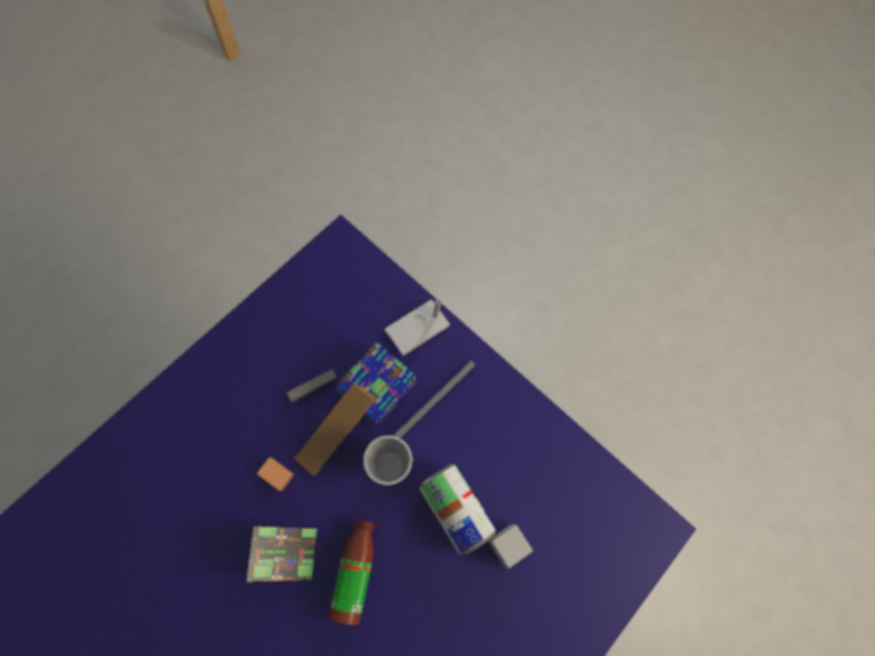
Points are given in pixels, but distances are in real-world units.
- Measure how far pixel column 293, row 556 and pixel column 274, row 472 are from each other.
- 13.0 cm
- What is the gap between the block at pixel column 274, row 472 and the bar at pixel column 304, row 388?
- 9.5 cm
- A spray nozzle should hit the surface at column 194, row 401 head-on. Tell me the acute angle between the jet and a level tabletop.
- 90°
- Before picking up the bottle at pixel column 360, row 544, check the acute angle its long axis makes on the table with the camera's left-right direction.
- 80°
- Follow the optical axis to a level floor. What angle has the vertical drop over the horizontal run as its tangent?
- 72°
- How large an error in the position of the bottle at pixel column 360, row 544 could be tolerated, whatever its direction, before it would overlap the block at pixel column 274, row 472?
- 12.3 cm
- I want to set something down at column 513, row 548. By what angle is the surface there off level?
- 0°
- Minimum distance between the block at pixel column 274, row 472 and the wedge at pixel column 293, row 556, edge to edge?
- 5.5 cm
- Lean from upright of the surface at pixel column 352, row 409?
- 66°
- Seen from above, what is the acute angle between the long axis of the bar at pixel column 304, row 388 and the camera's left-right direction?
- 30°
